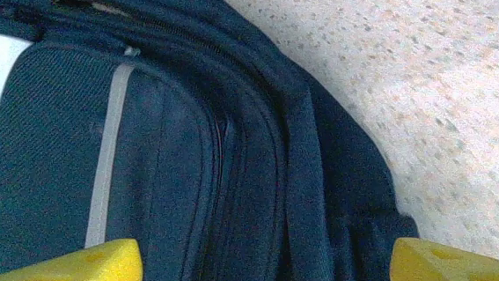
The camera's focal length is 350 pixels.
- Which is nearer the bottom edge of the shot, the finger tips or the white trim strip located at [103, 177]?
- the finger tips
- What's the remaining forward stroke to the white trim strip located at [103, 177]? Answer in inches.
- about 3.1 inches
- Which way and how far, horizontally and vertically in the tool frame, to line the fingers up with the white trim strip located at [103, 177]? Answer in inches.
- left by 3.3 inches, down by 1.1 inches
